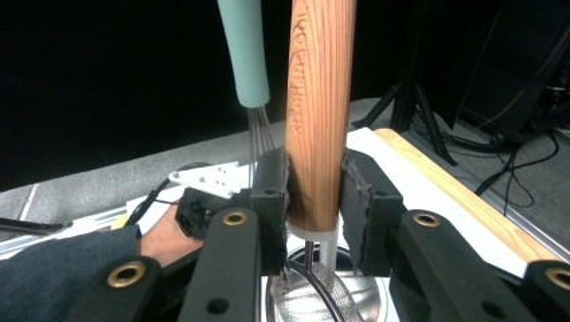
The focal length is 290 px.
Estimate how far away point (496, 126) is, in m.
1.401
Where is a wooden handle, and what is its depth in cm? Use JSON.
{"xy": [323, 16], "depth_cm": 8.6}
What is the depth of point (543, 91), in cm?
125.0
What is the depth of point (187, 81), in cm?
119.5
